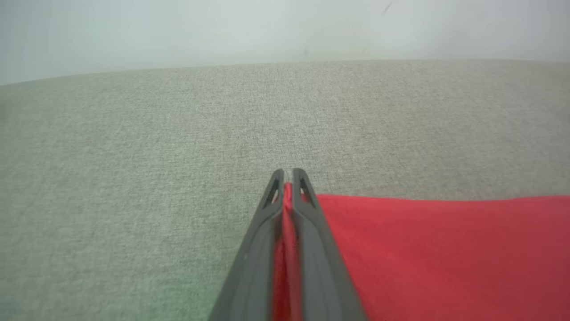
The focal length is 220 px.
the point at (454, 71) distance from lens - 0.200 meters.
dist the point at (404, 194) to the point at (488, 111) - 0.120 meters.
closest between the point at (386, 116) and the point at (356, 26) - The point at (386, 116).
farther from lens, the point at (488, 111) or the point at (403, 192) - The point at (488, 111).
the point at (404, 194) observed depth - 0.118 meters.
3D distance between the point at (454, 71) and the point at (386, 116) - 0.115 meters.
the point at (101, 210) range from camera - 0.111 meters.
